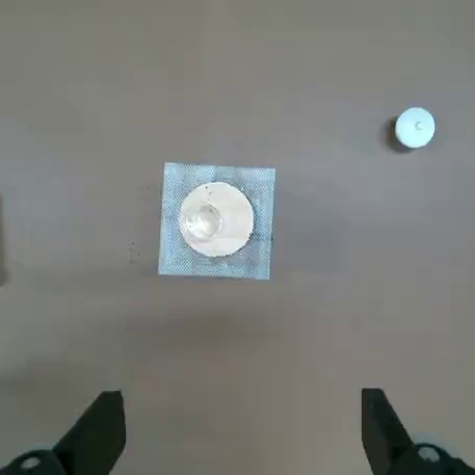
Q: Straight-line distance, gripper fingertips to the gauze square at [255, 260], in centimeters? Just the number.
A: 30.5
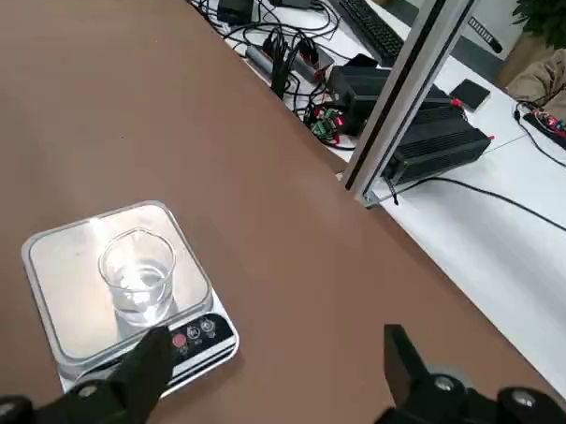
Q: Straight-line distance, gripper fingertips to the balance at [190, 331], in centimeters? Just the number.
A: 23.1
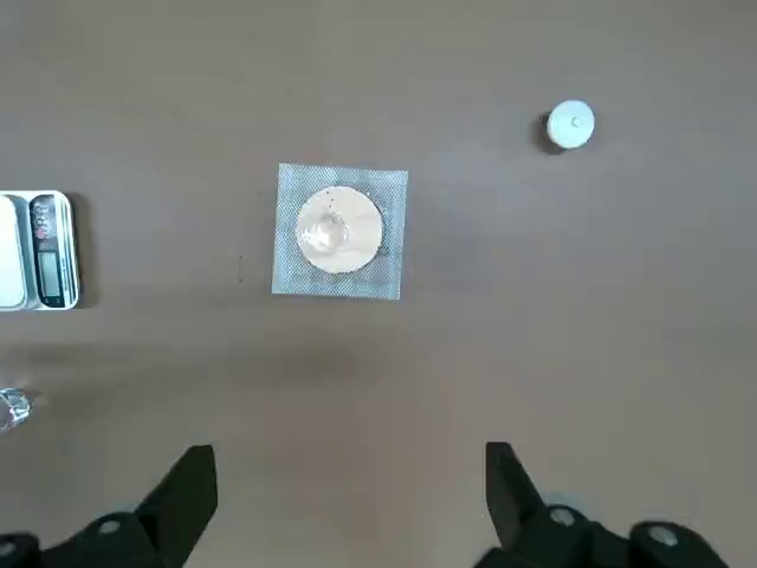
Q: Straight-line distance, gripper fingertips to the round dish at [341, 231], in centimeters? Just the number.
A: 30.0
